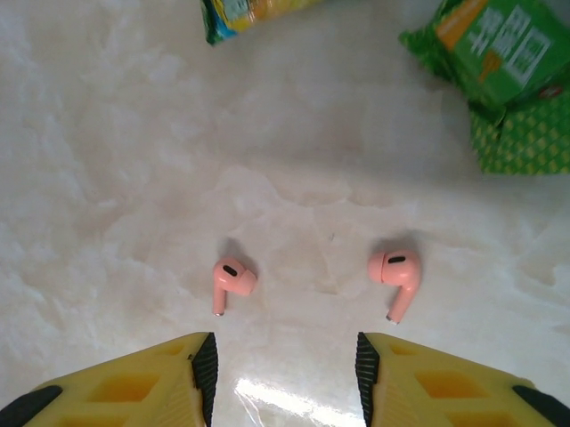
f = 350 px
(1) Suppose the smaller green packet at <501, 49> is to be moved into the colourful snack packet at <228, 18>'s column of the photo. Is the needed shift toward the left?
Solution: yes
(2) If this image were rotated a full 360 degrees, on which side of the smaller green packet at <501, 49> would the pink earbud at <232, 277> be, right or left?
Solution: left
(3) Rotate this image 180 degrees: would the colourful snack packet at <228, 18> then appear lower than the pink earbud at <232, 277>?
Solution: yes
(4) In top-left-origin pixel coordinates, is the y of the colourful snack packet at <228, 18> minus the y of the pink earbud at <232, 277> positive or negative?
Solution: negative
